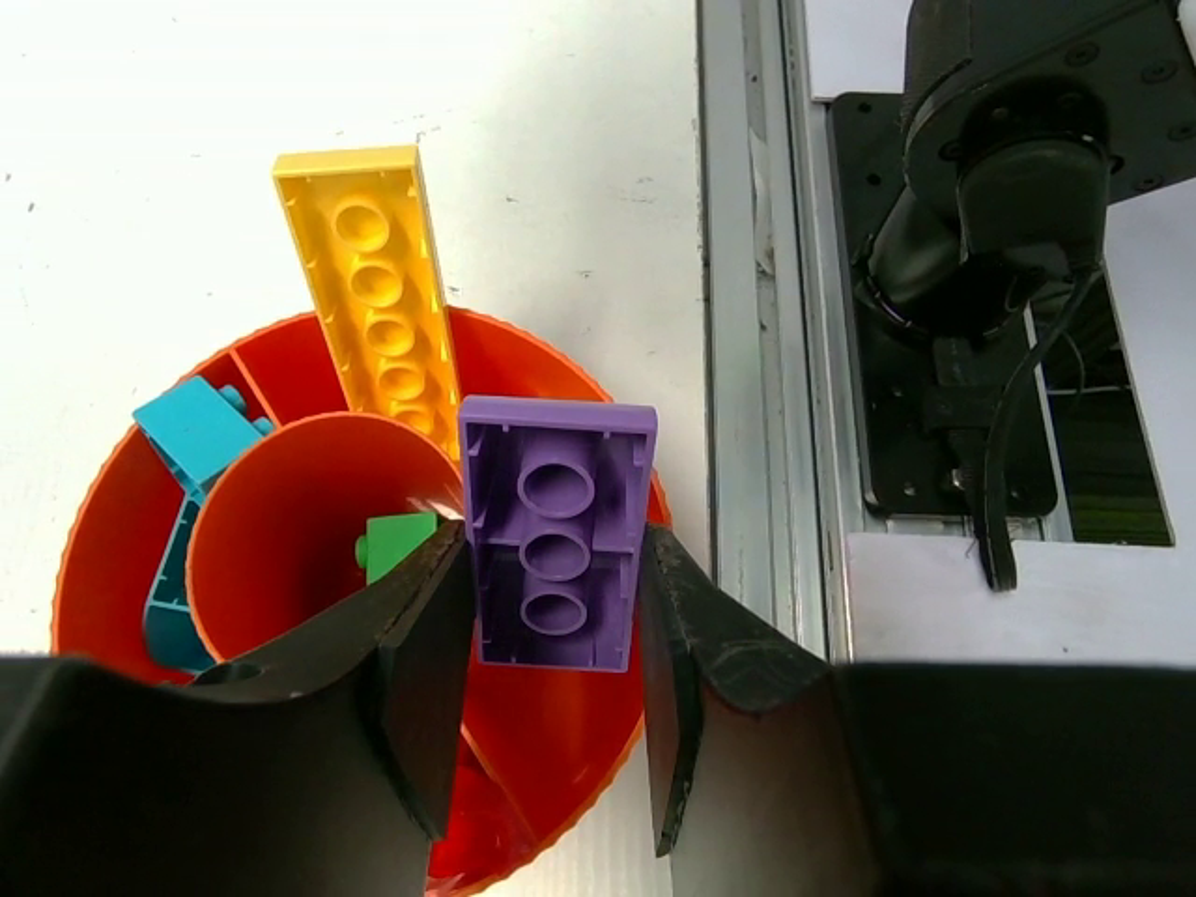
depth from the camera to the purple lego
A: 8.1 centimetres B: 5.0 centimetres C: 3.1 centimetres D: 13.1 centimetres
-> D
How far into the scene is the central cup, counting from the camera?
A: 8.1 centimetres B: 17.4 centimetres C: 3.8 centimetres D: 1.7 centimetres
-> B
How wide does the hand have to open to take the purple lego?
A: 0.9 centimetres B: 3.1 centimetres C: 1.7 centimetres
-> B
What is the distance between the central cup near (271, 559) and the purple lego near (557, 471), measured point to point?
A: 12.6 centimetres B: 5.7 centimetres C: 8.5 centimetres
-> C
